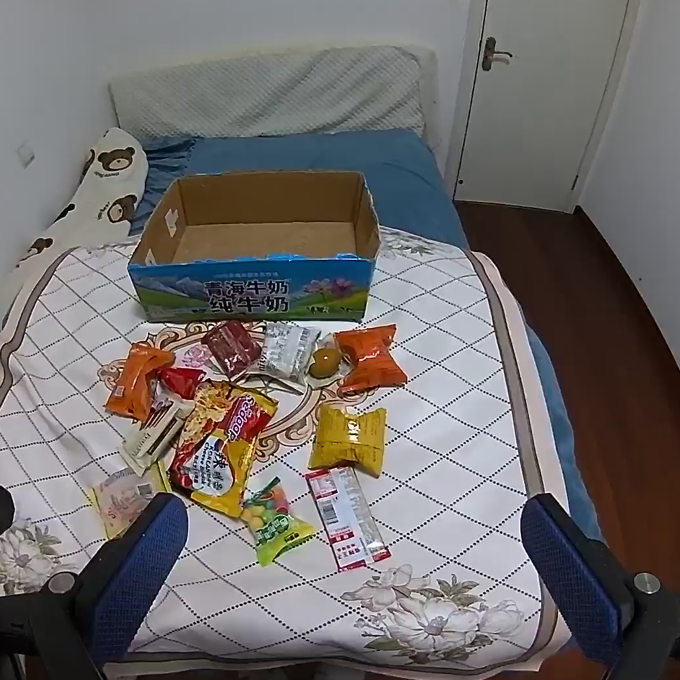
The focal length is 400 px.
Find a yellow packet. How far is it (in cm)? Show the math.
Location: (347, 441)
Endpoints: (314, 435), (384, 443)
Size in the image = √((384 - 314)² + (443 - 435)²) = 70 px
Actual size ≈ 8.5 cm
Distance = focal length × actual size / size in the image = 400 × 8.5 / 70 = 48.6 cm
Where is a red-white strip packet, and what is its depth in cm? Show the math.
Location: (347, 516)
Endpoints: (324, 526), (369, 509)
Size in the image = √((369 - 324)² + (526 - 509)²) = 48 px
Actual size ≈ 5.4 cm
Distance = focal length × actual size / size in the image = 400 × 5.4 / 48 = 45.0 cm
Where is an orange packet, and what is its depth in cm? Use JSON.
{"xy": [136, 382], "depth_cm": 47.1}
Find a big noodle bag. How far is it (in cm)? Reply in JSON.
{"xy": [221, 444], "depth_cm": 44.7}
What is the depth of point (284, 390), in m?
0.515
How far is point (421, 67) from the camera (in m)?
1.448
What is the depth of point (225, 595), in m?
0.358
